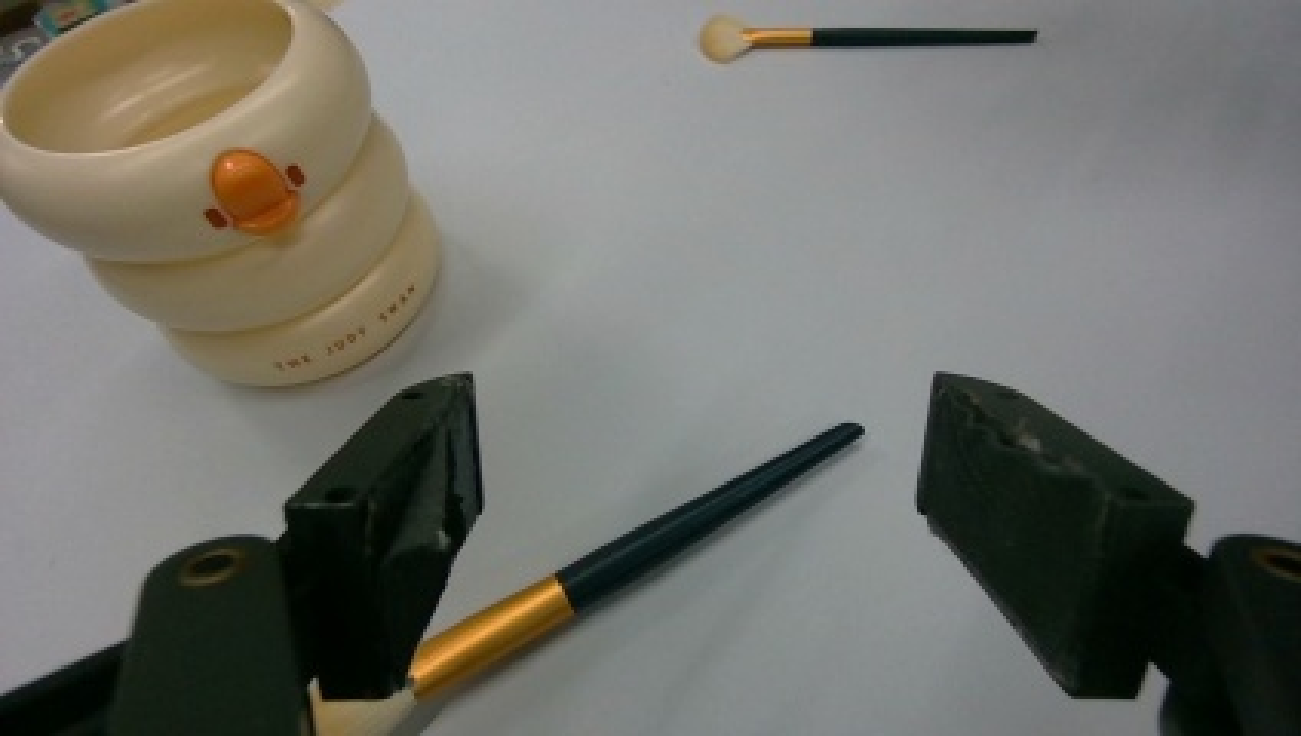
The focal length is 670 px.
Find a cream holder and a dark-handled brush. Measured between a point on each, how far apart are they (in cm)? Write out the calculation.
Cream holder: at (216, 185), depth: about 16.7 cm
Dark-handled brush: at (661, 532), depth: about 19.3 cm
Difference in the image plane: about 14.6 cm
Depth difference = 19.3 - 16.7 = 2.6 cm
Distance = sqrt(difference in the image plane^2 + depth difference^2) = sqrt(14.6^2 + 2.6^2) = 14.8 cm
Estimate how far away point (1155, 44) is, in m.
0.317
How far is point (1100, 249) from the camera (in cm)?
25.2
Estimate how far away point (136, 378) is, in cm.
25.0
